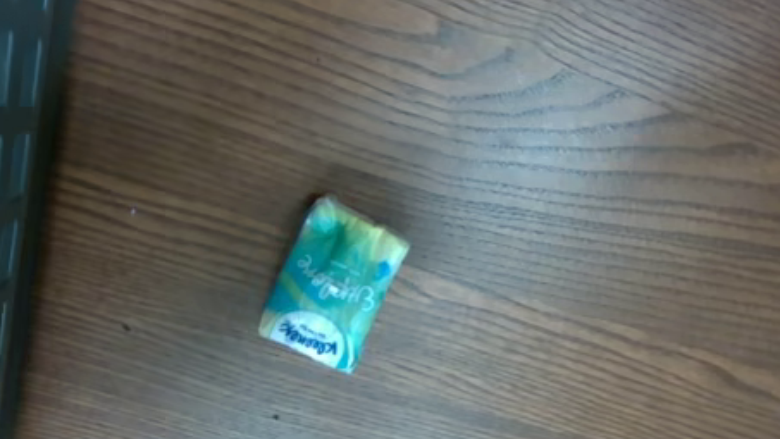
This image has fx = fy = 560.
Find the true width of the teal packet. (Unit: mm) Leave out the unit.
49
